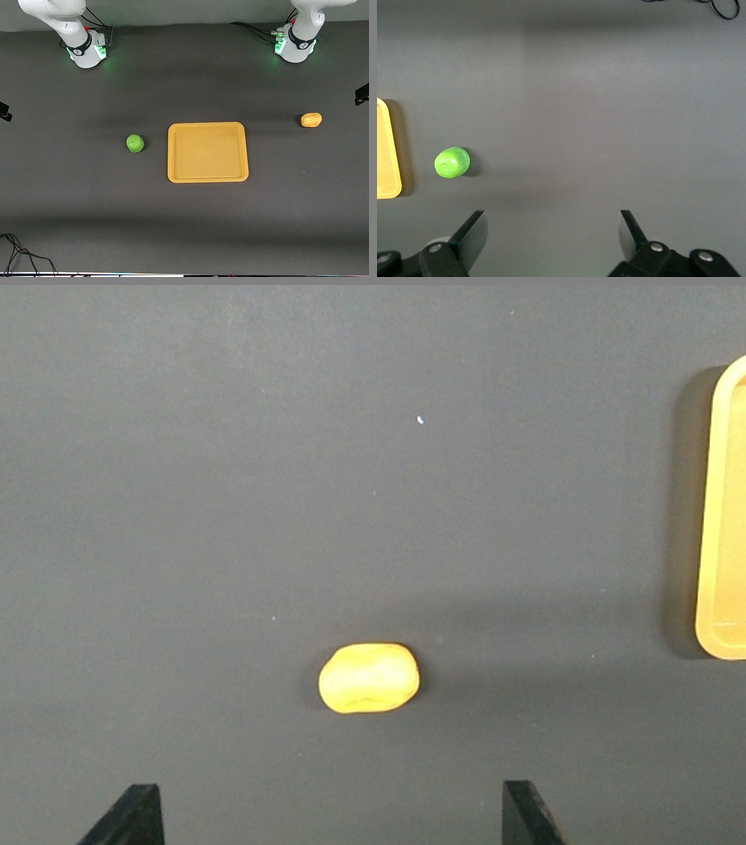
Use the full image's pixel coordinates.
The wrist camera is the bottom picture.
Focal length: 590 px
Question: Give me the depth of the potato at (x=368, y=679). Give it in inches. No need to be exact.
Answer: 20 inches.

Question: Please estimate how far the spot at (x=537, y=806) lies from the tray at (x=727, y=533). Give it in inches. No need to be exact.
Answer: 20 inches.

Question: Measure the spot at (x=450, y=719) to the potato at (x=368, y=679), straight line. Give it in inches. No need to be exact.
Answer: 5 inches.

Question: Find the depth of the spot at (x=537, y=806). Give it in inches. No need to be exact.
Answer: 5 inches.

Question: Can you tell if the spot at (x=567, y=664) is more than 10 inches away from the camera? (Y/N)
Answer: Y.

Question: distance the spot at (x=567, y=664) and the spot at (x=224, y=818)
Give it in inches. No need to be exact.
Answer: 15 inches.

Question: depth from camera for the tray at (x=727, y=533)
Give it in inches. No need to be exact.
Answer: 21 inches.

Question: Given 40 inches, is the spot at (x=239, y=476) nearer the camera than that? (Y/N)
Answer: Y.

